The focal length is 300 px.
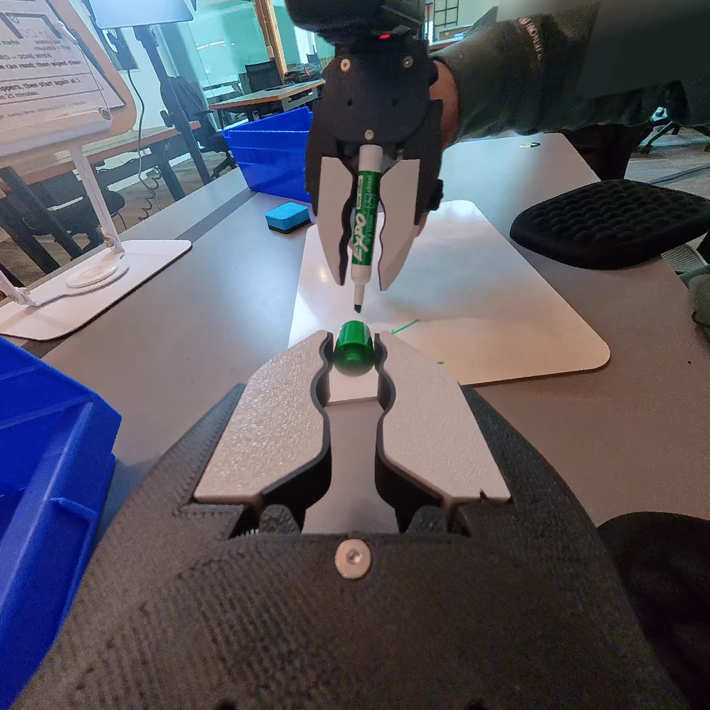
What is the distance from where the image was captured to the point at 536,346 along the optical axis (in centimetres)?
21.4

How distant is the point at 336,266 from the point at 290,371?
6.40 inches

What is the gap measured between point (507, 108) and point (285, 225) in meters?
0.284

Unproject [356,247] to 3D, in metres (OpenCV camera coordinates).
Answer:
(0.001, -0.083, 0.231)

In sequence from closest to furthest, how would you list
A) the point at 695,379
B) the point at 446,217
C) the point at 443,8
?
the point at 695,379
the point at 446,217
the point at 443,8

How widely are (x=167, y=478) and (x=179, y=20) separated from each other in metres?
0.947

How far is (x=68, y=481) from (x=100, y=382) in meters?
0.147

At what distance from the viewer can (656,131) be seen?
255.3 centimetres

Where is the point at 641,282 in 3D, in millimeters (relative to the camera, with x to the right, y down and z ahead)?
(239, -61, 249)

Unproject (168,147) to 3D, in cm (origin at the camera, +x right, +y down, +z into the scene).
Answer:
(-113.7, -126.3, 181.1)

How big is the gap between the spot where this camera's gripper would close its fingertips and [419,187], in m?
0.131

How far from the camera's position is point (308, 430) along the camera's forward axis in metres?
0.079

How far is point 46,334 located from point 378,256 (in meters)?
0.368

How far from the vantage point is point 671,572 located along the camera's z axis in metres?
0.109

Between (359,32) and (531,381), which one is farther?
(531,381)

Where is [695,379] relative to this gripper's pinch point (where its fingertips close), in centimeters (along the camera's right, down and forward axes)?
(20.6, 2.3, 3.6)

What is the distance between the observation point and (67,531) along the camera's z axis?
0.130m

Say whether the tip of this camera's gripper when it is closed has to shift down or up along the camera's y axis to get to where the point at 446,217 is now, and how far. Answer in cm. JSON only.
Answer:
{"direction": "up", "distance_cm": 17.0}

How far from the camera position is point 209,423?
80 millimetres

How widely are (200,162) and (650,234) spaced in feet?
3.125

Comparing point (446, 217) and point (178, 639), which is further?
point (446, 217)

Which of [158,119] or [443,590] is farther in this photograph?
[158,119]

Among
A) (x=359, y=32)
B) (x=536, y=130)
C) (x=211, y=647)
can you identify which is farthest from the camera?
(x=536, y=130)

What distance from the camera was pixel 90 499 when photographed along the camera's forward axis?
5.93 inches

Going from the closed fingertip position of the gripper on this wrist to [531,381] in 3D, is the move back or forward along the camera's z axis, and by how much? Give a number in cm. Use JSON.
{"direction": "forward", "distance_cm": 5.1}

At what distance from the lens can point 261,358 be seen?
0.248 meters

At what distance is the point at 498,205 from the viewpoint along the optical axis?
39.4cm
